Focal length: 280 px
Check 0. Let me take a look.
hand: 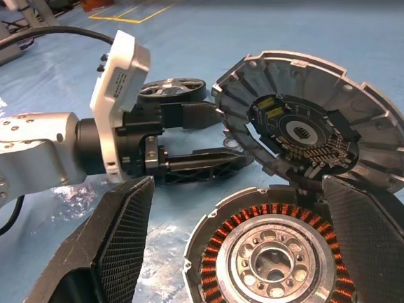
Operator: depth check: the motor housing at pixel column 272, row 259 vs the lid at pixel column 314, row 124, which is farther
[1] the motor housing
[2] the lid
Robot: [1] the motor housing
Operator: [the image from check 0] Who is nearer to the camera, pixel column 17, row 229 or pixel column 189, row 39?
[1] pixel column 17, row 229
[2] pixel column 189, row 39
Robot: [1] pixel column 17, row 229
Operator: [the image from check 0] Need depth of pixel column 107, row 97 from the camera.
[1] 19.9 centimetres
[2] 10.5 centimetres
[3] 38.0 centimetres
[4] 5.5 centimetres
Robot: [1] 19.9 centimetres
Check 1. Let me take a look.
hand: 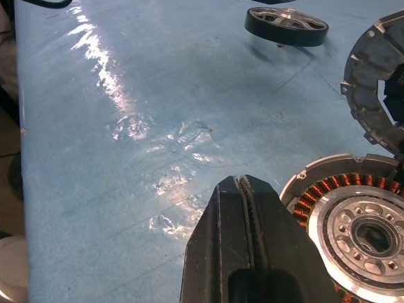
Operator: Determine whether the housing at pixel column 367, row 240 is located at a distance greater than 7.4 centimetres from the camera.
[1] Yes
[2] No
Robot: [1] Yes
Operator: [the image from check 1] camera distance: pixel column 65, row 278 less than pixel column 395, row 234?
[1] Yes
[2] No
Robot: [2] No
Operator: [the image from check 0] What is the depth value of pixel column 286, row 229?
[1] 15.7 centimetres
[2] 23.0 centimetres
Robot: [1] 15.7 centimetres
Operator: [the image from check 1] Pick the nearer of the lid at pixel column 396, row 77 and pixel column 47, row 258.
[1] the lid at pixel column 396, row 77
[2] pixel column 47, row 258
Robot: [1] the lid at pixel column 396, row 77
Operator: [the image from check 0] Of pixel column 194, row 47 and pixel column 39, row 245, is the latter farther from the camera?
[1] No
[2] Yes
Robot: [1] No
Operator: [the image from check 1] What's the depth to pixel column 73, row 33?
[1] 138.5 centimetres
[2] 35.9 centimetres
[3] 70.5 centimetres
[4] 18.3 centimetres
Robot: [2] 35.9 centimetres
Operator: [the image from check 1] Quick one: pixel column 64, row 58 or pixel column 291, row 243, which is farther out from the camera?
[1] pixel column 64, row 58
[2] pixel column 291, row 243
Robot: [1] pixel column 64, row 58
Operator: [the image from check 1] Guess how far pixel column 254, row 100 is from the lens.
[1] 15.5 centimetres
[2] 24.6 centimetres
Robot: [2] 24.6 centimetres
